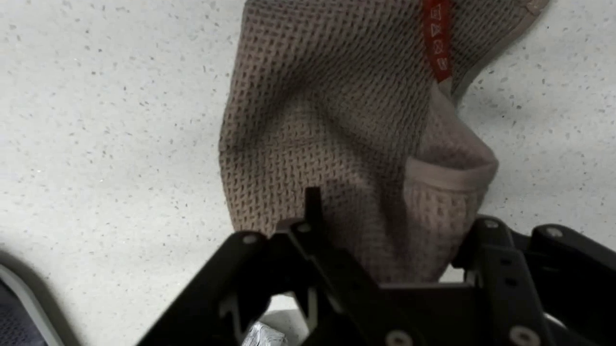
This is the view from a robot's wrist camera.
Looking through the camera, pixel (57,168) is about 0.261 m away.
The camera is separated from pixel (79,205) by 0.275 m.
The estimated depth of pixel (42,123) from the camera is 0.245 m.
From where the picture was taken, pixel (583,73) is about 0.216 m away.
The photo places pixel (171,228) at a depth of 0.283 m.
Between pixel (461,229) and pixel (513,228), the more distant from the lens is pixel (513,228).
